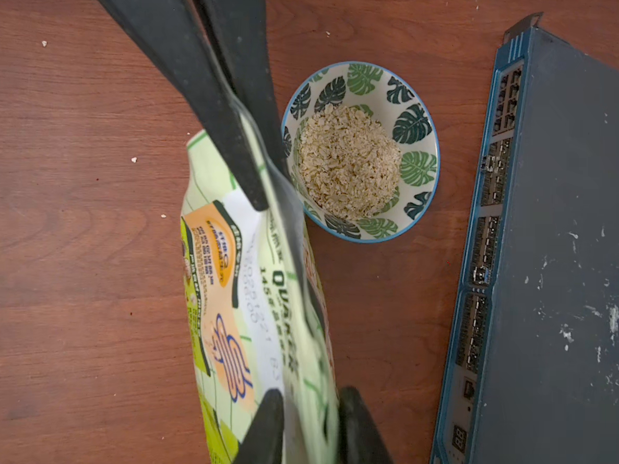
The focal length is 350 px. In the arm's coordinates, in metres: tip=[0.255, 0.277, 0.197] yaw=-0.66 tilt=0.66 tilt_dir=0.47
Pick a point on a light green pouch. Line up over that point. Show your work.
Light green pouch: at (243, 315)
Where the gripper would land: (317, 411)
Offset right in the image: about -0.017 m
Offset up in the image: about 0.021 m
Image right, in the arm's axes = (cos(yaw), sin(yaw)) = (cos(-0.66), sin(-0.66)) = (0.790, -0.613)
Image up, in the arm's axes = (-sin(yaw), cos(yaw)) = (0.613, 0.790)
Move = offset right * image right + offset up * image up = -0.017 * (0.790, -0.613) + 0.021 * (0.613, 0.790) = (-0.001, 0.027) m
Goal = tip + move = (0.255, 0.277) + (-0.001, 0.027) = (0.254, 0.304) m
Distance to move = sqrt((-0.001)^2 + 0.027^2) = 0.027 m
Lined up before moving (within 0.02 m)? 0.027 >= 0.02, so no
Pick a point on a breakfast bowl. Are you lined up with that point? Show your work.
Breakfast bowl: at (414, 121)
Where the gripper would land: (317, 411)
Offset right in the image: about 0.124 m
Offset up in the image: about 0.138 m
Image right, in the arm's axes = (cos(yaw), sin(yaw)) = (cos(-0.66), sin(-0.66)) = (0.790, -0.613)
Image up, in the arm's axes = (-sin(yaw), cos(yaw)) = (0.613, 0.790)
Move = offset right * image right + offset up * image up = 0.124 * (0.790, -0.613) + 0.138 * (0.613, 0.790) = (0.183, 0.033) m
Goal = tip + move = (0.255, 0.277) + (0.183, 0.033) = (0.438, 0.310) m
Distance to move = sqrt(0.183^2 + 0.033^2) = 0.186 m
Lined up (within 0.02 m)? 0.186 >= 0.02, so no
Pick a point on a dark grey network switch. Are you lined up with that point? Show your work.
Dark grey network switch: at (602, 283)
Where the gripper would land: (317, 411)
Offset right in the image: about 0.323 m
Offset up in the image: about 0.016 m
Image right, in the arm's axes = (cos(yaw), sin(yaw)) = (cos(-0.66), sin(-0.66)) = (0.790, -0.613)
Image up, in the arm's axes = (-sin(yaw), cos(yaw)) = (0.613, 0.790)
Move = offset right * image right + offset up * image up = 0.323 * (0.790, -0.613) + 0.016 * (0.613, 0.790) = (0.265, -0.185) m
Goal = tip + move = (0.255, 0.277) + (0.265, -0.185) = (0.520, 0.092) m
Distance to move = sqrt(0.265^2 + (-0.185)^2) = 0.323 m
Lined up (within 0.02 m)? 0.323 >= 0.02, so no
